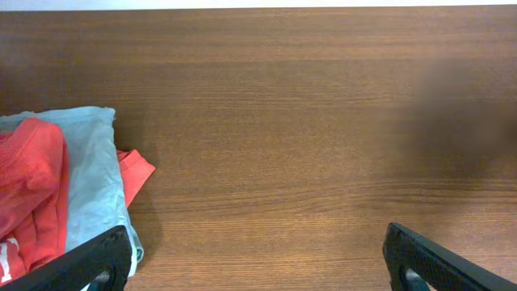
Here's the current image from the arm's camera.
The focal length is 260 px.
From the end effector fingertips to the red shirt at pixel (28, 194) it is 299 mm.
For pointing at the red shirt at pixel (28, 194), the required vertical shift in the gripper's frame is down.
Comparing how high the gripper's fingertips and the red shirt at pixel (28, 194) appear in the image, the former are lower.
